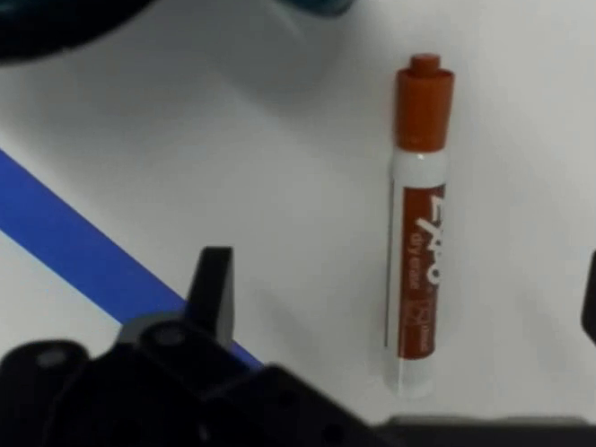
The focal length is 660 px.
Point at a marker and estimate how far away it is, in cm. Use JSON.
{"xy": [424, 80], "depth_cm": 19.8}
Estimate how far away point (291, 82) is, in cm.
20.7
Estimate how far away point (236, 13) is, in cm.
19.8
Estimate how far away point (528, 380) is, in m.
0.25
